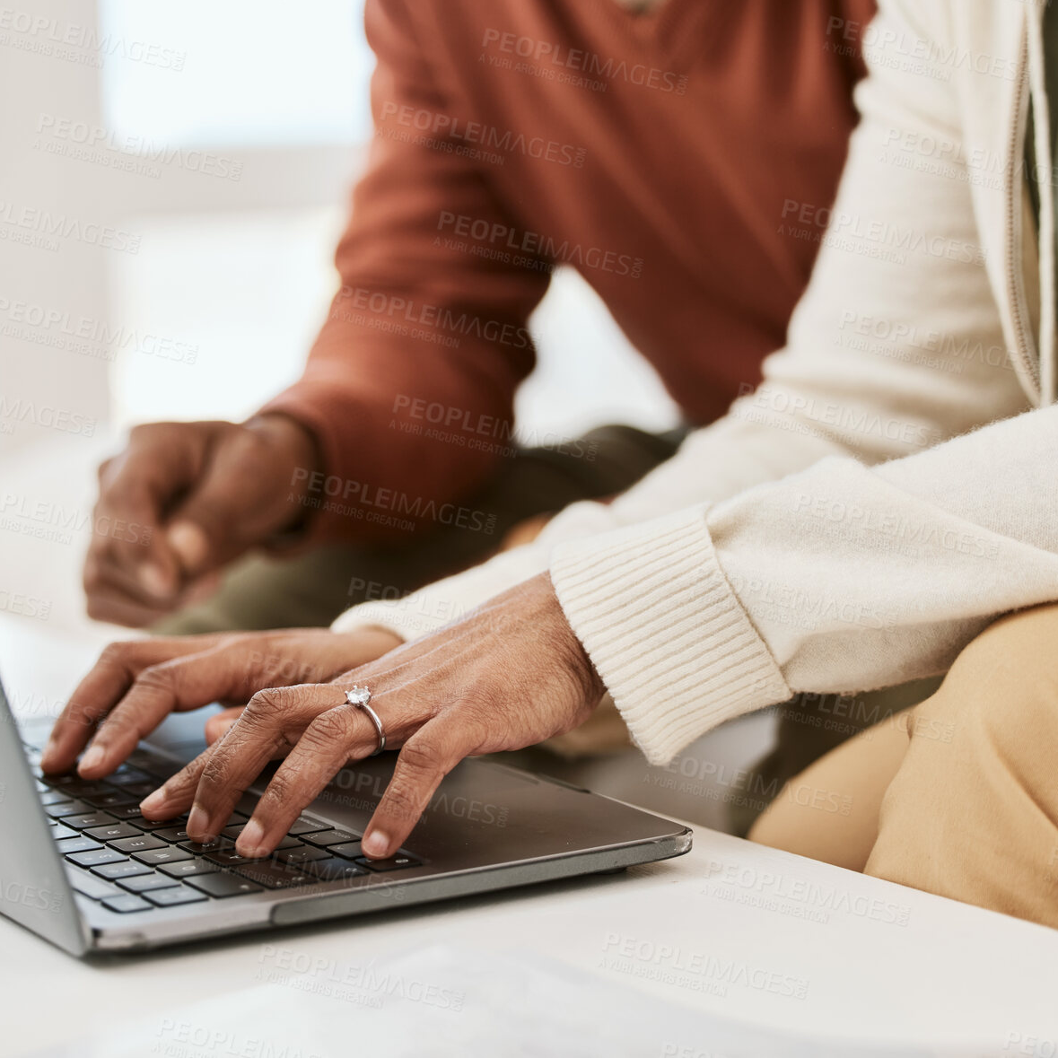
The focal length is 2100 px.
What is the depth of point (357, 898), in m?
0.749
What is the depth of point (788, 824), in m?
0.964
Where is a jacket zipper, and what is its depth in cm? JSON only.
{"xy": [1013, 228], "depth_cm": 100.1}
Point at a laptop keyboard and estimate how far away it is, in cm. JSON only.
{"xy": [180, 861], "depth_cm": 77.3}
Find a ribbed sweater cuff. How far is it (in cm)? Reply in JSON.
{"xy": [664, 630], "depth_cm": 88.0}
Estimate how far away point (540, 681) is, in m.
0.872
